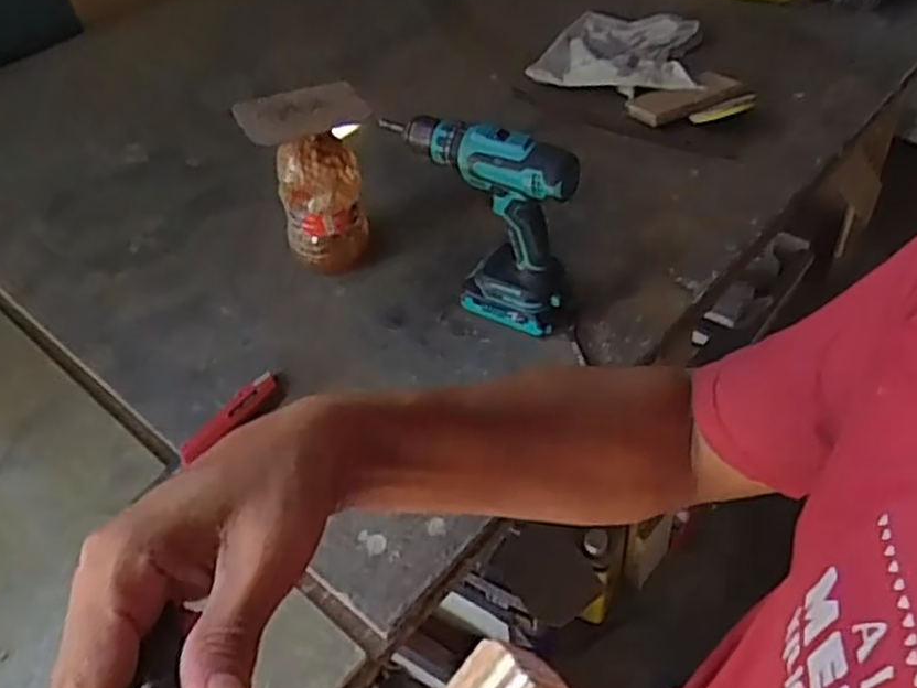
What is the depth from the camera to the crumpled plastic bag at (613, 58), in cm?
131.9
